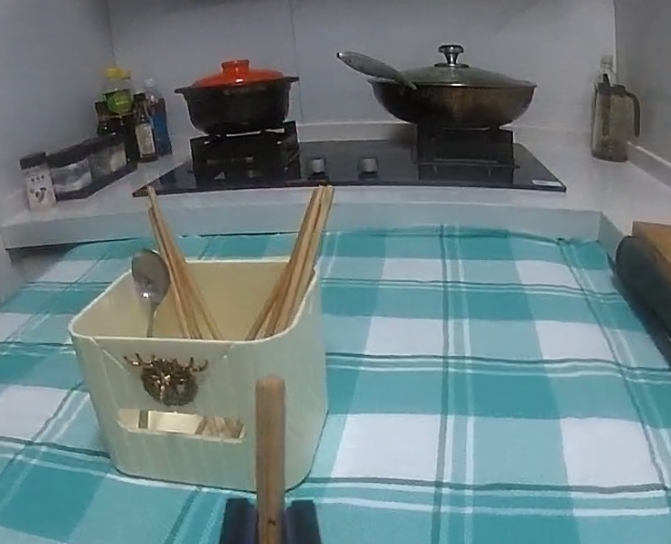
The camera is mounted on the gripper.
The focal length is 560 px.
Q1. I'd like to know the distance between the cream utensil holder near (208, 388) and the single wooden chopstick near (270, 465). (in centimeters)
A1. The distance is about 23.7 centimeters.

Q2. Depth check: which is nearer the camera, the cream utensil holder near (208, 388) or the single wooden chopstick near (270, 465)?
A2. The single wooden chopstick is nearer.

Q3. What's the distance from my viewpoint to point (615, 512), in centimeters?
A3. It's 33.0 centimeters away.

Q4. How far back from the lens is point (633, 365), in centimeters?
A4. 50.1 centimeters, roughly.

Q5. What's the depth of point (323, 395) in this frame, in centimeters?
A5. About 43.0 centimeters from the camera.

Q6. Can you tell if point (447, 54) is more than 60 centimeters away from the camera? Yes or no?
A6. yes

